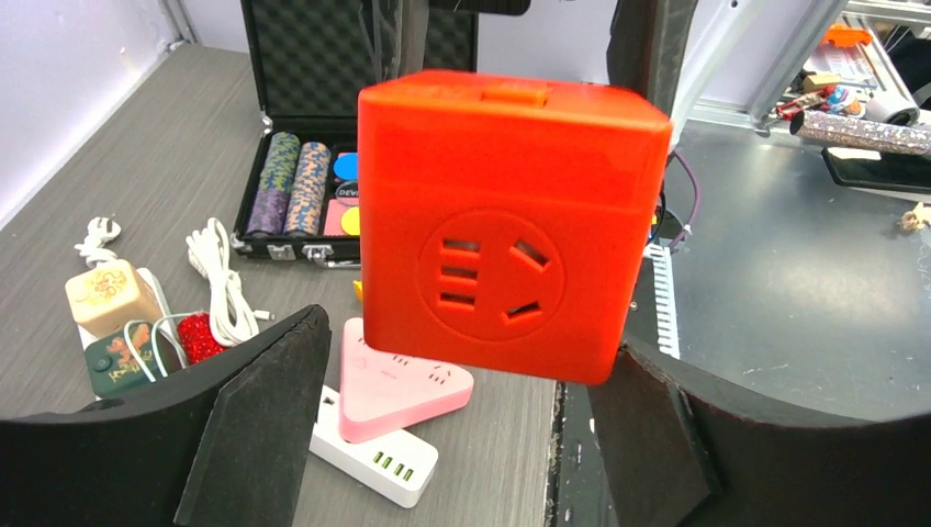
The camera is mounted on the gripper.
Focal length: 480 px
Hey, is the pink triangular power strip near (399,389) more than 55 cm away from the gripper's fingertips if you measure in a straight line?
no
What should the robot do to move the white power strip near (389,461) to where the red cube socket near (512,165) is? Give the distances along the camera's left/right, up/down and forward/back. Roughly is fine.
right: 8 cm, then up: 20 cm, then back: 34 cm
